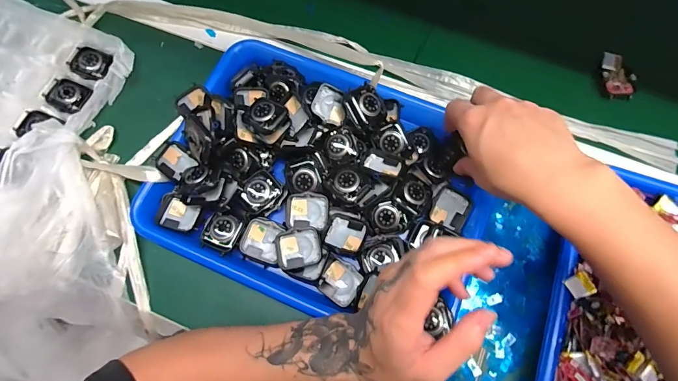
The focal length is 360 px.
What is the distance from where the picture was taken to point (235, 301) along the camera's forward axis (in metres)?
0.384

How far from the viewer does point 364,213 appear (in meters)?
0.371

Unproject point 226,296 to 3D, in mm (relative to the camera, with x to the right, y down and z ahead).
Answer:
(-119, 112, 382)

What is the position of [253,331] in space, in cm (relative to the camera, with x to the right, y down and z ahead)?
(-7.4, 12.1, 31.2)

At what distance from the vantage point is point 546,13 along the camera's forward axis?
2.856ft

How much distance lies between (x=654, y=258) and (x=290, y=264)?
0.892 feet

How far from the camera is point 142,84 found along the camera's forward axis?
43.9 cm

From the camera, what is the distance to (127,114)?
43.0 centimetres

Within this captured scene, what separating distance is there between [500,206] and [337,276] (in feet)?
0.618

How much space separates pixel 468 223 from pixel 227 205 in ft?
0.790

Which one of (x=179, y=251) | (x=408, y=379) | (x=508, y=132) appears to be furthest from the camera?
(x=179, y=251)

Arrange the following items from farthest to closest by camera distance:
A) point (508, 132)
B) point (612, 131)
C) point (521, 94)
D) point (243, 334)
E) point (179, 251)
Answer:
1. point (521, 94)
2. point (612, 131)
3. point (179, 251)
4. point (243, 334)
5. point (508, 132)

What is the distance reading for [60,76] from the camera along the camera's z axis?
1.387 feet

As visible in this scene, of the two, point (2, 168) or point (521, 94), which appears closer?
point (2, 168)

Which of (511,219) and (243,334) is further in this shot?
(511,219)

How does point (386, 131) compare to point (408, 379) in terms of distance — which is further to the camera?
point (386, 131)

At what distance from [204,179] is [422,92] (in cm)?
26.1

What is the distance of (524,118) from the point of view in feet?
0.928

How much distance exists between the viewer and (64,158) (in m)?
0.376

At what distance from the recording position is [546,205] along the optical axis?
0.253 metres

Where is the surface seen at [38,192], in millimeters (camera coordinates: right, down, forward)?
(-307, 2, 370)

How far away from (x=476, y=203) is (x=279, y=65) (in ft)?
0.857
